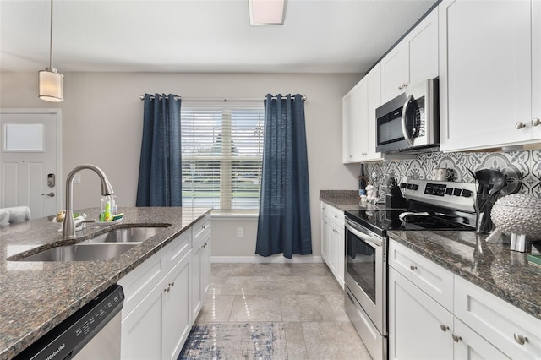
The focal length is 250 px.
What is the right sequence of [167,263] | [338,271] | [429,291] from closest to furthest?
[429,291] < [167,263] < [338,271]

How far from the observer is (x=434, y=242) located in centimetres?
116

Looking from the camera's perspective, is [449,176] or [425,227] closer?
[425,227]

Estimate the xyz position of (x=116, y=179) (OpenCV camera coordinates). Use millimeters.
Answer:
(-2045, -6, 3342)

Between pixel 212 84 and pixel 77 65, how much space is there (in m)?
1.64

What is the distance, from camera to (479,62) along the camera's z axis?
1207 millimetres

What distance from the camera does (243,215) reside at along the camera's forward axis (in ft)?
10.9

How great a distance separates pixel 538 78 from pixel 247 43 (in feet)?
7.46

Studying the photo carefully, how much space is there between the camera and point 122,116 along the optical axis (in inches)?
131

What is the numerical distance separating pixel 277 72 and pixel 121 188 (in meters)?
2.56

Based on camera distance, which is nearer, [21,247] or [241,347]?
[21,247]

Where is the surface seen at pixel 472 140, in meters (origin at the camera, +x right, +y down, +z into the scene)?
(1.01, -0.20, 1.27)

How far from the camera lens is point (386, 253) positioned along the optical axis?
1.43m

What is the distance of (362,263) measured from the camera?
1.75m

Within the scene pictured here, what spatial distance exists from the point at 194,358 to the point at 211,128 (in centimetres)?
255

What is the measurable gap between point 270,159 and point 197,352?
215 centimetres

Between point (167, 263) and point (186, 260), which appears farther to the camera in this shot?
point (186, 260)

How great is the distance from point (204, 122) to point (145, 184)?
1095 millimetres

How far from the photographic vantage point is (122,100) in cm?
332

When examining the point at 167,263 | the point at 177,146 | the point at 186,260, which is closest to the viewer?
the point at 167,263

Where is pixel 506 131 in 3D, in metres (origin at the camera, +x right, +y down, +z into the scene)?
(1.02, -0.21, 1.08)

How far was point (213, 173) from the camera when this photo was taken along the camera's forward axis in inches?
134

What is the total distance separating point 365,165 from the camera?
336cm
